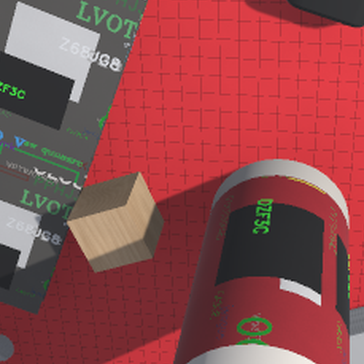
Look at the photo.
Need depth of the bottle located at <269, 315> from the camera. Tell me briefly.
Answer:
Close to 31.0 cm.
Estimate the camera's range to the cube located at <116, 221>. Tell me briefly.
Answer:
About 40.2 cm from the camera.
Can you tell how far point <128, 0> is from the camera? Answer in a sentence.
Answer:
I'd say 36.4 cm.
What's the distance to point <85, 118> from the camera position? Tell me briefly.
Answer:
Around 39.7 cm.
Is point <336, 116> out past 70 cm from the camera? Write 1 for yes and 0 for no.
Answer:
0
